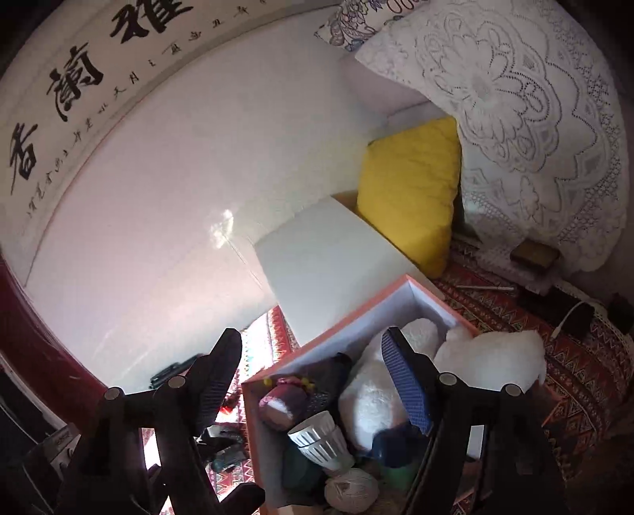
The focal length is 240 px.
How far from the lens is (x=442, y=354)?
0.246 metres

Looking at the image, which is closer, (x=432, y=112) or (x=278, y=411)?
(x=278, y=411)

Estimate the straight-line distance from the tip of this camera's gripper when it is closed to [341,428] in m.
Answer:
0.240

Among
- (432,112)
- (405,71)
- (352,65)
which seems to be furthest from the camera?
(352,65)

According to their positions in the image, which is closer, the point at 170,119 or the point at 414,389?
the point at 414,389

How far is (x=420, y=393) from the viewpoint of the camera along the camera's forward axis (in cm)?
7.1

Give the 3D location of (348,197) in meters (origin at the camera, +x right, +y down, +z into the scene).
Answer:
(0.124, -0.247, 0.805)

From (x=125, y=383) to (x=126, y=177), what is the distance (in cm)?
92.7

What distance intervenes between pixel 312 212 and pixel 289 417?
61.1 centimetres

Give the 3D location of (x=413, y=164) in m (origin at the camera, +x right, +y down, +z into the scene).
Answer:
(0.242, -0.251, 0.507)

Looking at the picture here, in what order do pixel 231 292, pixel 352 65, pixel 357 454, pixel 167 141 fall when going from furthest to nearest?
pixel 231 292
pixel 167 141
pixel 352 65
pixel 357 454

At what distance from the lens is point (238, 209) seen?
737 mm

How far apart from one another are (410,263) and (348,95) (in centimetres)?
60.0

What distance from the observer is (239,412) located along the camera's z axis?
1.628 feet

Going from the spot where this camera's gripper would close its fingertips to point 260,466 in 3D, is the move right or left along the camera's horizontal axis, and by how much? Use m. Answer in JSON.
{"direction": "left", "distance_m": 0.070}

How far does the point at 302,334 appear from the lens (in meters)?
0.525

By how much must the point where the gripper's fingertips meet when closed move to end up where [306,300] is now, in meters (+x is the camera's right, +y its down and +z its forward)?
(-0.014, 0.037, 0.447)

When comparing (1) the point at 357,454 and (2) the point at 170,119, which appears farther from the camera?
(2) the point at 170,119

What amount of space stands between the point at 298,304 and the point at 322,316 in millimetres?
78

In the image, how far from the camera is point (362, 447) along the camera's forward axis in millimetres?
243

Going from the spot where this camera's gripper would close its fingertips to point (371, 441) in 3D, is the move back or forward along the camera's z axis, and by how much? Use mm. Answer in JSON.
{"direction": "forward", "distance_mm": 105}

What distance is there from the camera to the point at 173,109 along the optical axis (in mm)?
554

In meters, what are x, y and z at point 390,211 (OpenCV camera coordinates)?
(0.198, -0.148, 0.585)

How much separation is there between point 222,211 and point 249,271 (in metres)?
0.224

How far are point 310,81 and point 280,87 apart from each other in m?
0.100

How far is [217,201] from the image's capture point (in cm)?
70.9

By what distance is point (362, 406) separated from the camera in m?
0.263
